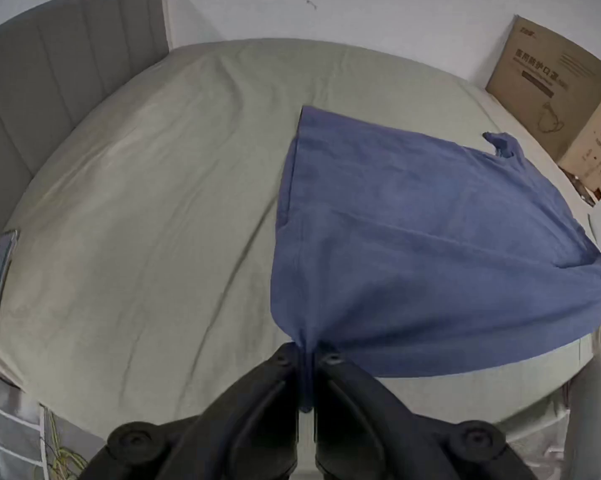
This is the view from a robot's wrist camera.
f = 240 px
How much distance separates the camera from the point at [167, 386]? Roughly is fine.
~15cm
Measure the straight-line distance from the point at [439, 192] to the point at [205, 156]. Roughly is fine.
~30cm
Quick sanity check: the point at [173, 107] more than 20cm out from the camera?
yes
